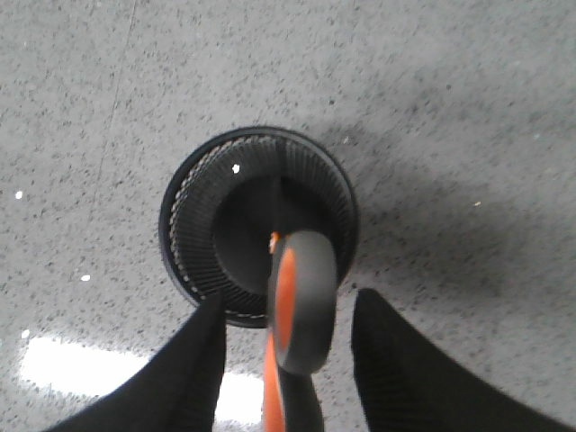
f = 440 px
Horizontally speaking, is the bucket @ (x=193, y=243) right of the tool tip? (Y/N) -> N
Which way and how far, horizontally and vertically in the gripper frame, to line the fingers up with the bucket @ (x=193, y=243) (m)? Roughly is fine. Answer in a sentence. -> The alignment correction needed for the bucket @ (x=193, y=243) in the gripper's own frame is 0.05 m left and 0.03 m down.
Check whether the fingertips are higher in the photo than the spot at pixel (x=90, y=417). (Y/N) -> Y.
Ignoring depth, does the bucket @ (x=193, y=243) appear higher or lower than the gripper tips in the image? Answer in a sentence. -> The bucket @ (x=193, y=243) is higher in the image.
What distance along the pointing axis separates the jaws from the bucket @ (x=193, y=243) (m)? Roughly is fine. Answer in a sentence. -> The gripper's remaining advance to be level with the bucket @ (x=193, y=243) is 0.12 m.
